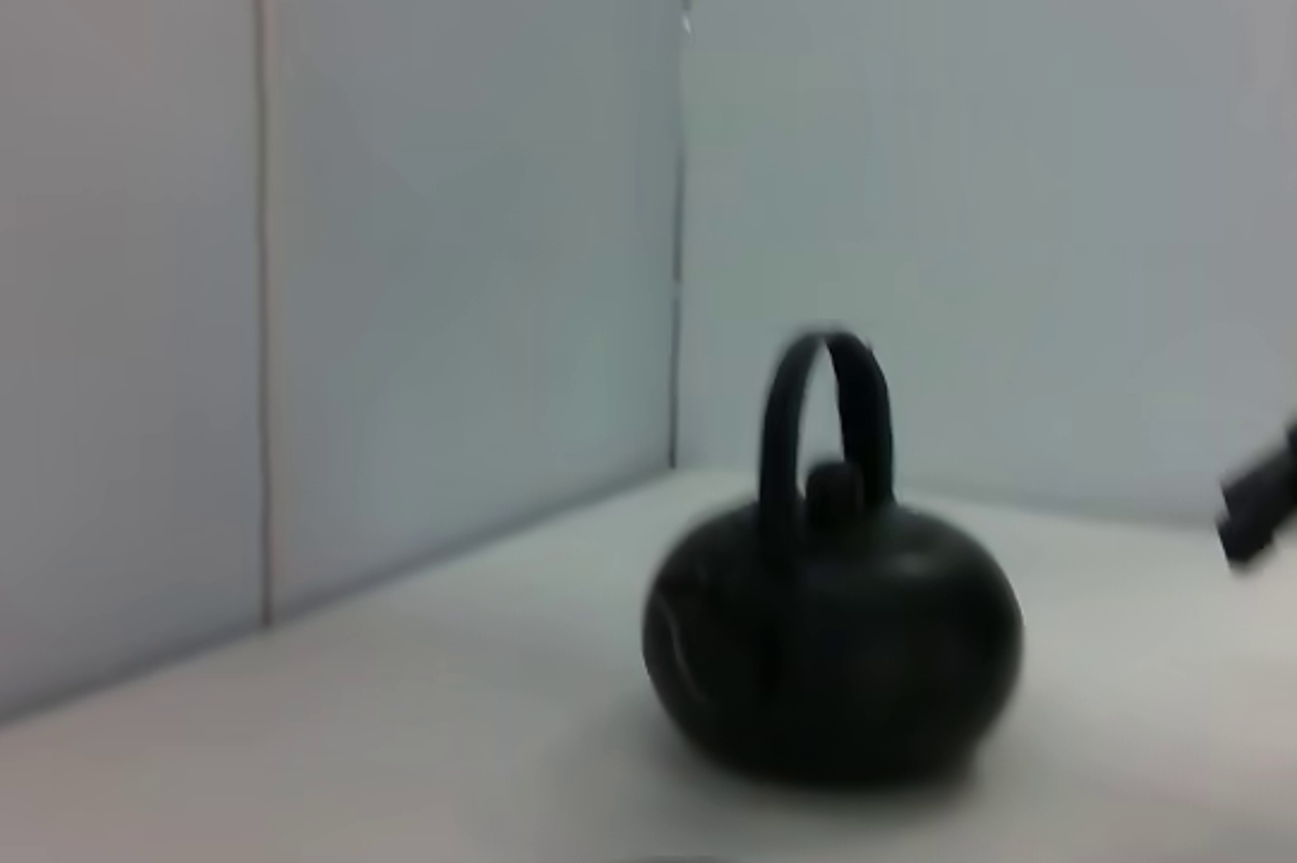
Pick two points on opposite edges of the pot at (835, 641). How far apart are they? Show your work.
True span ≈ 11.4 cm
Edges: (722, 511), (1016, 682)
Span in pixels = √((1016 - 722)² + (682 - 511)²) = 340 px
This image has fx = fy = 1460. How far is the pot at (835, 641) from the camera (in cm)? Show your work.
Distance from the camera = focal length · true span / span in pixels = 1460 · 11.4 / 340 = 49.0 cm
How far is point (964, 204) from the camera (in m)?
0.899
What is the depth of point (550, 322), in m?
0.852
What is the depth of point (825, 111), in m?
0.932
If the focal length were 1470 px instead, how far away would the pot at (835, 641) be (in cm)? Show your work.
Distance from the camera = focal length · true span / span in pixels = 1470 · 11.4 / 340 = 49.3 cm
